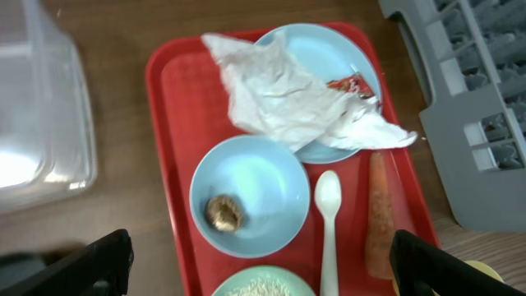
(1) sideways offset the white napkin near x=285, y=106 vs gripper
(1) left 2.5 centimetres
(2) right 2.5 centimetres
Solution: 2
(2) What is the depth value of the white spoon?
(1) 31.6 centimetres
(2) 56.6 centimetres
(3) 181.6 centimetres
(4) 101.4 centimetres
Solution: 1
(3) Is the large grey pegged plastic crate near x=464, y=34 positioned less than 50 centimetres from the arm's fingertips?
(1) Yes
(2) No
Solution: 1
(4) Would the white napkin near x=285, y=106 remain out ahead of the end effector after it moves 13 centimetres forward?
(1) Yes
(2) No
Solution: 1
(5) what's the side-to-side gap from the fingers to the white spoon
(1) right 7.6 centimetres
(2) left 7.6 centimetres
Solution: 1
